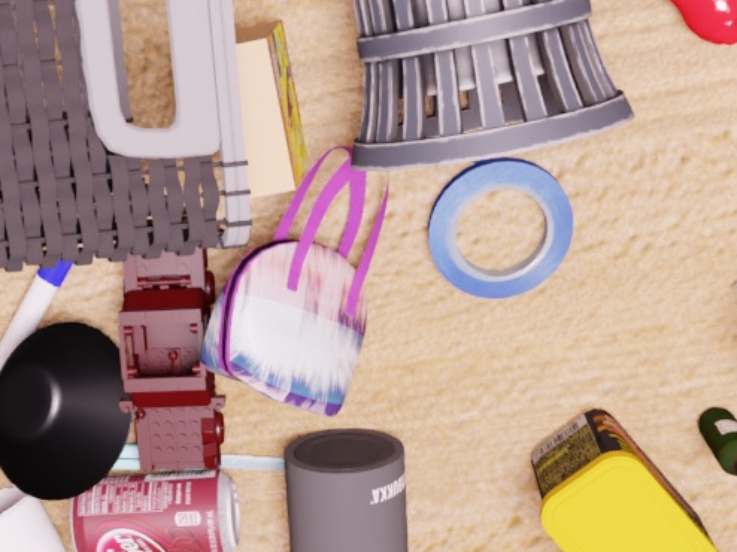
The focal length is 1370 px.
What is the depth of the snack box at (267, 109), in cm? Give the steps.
Opposite edges: (261, 22), (280, 194)
Physical size ≈ 10.7 cm
Size in the image = sqrt((280 - 261)^2 + (194 - 22)^2) = 173 px
Depth = focal length * physical size / size in the image = 1370 * 10.7 / 173 = 84.7 cm
